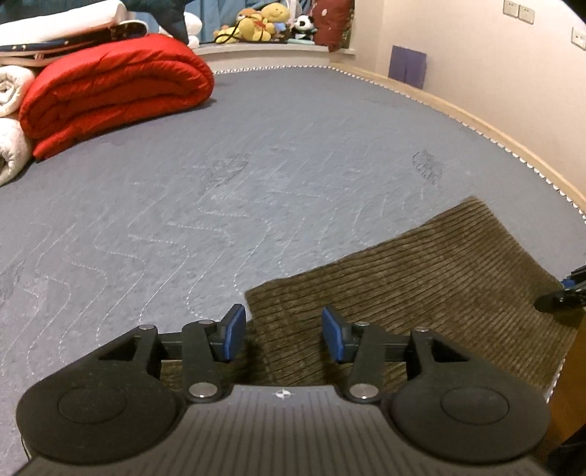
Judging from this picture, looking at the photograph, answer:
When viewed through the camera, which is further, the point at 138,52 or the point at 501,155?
the point at 501,155

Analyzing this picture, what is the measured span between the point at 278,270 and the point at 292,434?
25.3 centimetres

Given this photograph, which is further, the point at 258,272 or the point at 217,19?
the point at 217,19

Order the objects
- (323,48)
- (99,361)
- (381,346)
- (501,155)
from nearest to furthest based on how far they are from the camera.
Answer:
(99,361), (381,346), (501,155), (323,48)

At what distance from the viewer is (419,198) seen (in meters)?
0.417

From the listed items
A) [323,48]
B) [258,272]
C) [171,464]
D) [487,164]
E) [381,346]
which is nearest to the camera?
[171,464]

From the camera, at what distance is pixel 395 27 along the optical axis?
115.2cm

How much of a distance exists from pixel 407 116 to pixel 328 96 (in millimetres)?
281

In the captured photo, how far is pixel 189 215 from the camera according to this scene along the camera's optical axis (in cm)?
36.1

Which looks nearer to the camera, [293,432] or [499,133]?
[293,432]

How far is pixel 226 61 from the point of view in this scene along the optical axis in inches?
43.57

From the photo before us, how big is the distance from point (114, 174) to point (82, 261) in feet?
0.769

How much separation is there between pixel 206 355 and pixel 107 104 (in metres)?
0.784

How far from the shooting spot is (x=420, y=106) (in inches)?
35.46

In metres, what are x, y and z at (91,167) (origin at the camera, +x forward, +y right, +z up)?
(0.472, -0.424, 0.172)

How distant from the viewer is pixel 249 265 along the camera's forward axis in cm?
30.3

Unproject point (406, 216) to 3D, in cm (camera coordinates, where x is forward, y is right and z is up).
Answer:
(38.0, 18.4, 4.2)

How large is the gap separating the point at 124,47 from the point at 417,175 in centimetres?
78.2

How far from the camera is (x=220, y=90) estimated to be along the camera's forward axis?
2.868 feet

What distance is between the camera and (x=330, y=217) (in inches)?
14.54

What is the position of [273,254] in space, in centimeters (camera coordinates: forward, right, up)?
(31.7, -1.2, -1.0)

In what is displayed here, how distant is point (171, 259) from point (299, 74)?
46.97 inches

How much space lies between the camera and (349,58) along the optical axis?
4.457 ft
